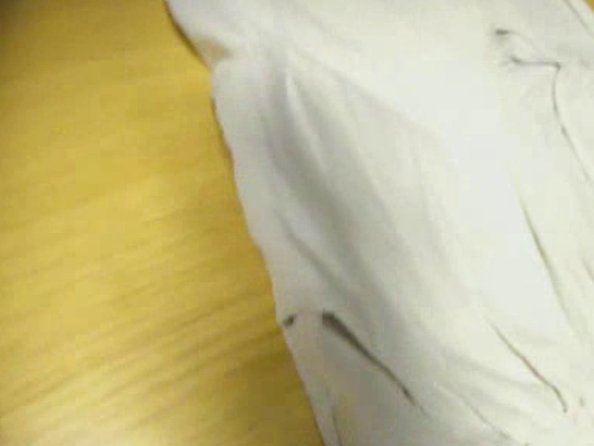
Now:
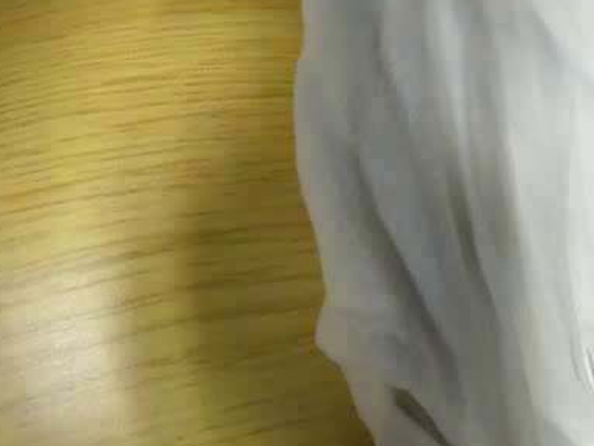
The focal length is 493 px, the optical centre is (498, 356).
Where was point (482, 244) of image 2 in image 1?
[389, 259]
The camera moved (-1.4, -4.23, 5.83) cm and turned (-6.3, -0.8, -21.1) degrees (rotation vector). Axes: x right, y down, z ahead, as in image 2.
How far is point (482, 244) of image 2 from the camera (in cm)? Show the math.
Match in image 1: (389, 259)
Lens distortion: too large to triangulate
Depth ≈ 12.1 cm
